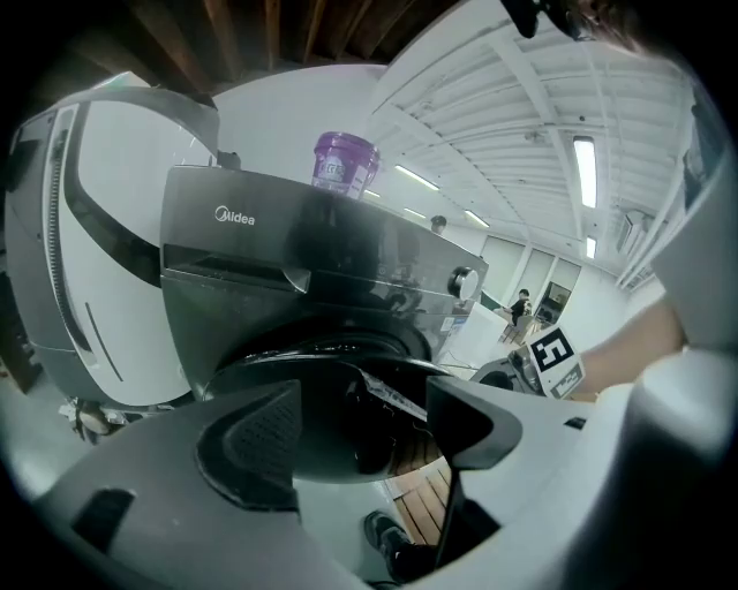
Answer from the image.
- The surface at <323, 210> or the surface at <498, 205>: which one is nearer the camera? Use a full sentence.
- Of the surface at <323, 210> and the surface at <498, 205>, the one in front from the camera's view is the surface at <323, 210>.
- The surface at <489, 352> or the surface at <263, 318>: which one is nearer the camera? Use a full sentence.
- Of the surface at <489, 352> and the surface at <263, 318>, the one in front from the camera's view is the surface at <263, 318>.
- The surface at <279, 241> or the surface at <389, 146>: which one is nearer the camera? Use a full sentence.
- Of the surface at <279, 241> and the surface at <389, 146>, the one in front from the camera's view is the surface at <279, 241>.
